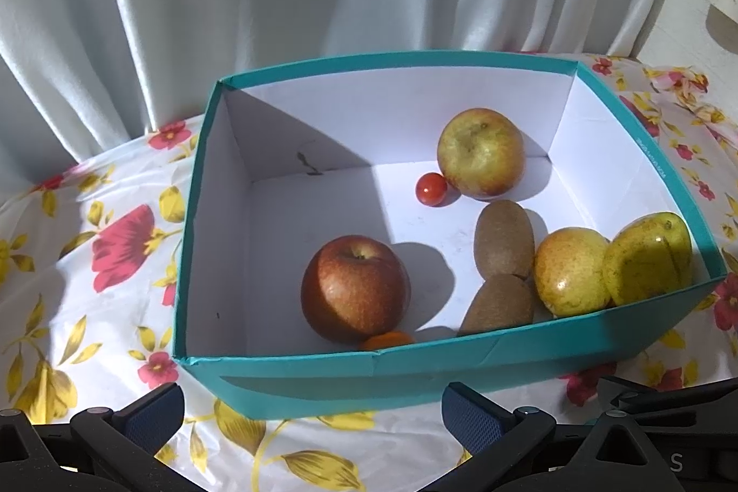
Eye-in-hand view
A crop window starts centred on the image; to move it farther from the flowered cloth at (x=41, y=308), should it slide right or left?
right

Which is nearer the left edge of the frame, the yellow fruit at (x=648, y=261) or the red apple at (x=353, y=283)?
the red apple

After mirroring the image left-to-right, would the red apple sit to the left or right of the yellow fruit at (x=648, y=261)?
right

